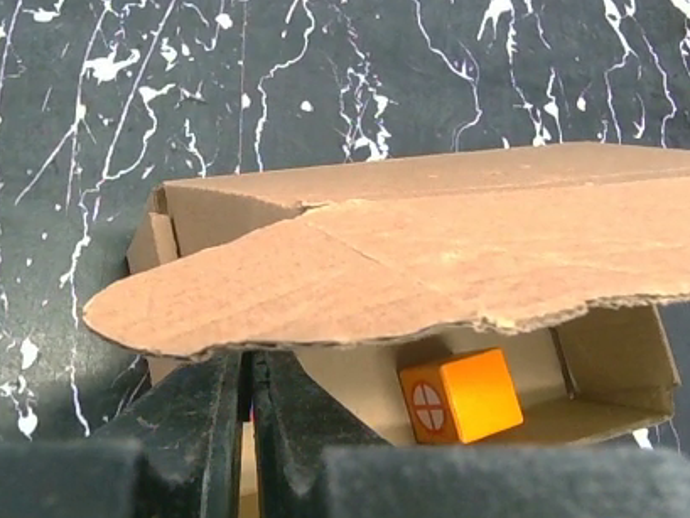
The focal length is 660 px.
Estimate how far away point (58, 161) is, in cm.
23.5
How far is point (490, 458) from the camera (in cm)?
3.3
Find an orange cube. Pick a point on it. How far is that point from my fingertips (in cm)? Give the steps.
Where the fingertips would meet: at (247, 335), depth ≈ 14.9 cm
Orange cube: at (463, 393), depth ≈ 23.4 cm
Forward = object depth − fingertip depth = 23.4 − 14.9 = 8.5 cm
Right of the fingertips ≈ 7.5 cm
Down from the fingertips ≈ 3.2 cm
Total distance = √(forward² + right² + down²) = √(8.5² + 7.5² + 3.2²) = 11.8 cm
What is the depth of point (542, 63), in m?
0.331
